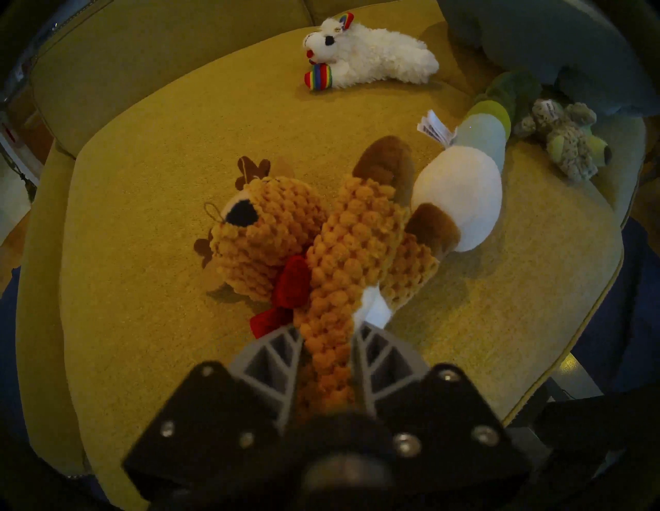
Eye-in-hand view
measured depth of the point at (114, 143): 32cm
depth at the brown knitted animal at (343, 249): 10cm
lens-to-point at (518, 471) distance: 4cm
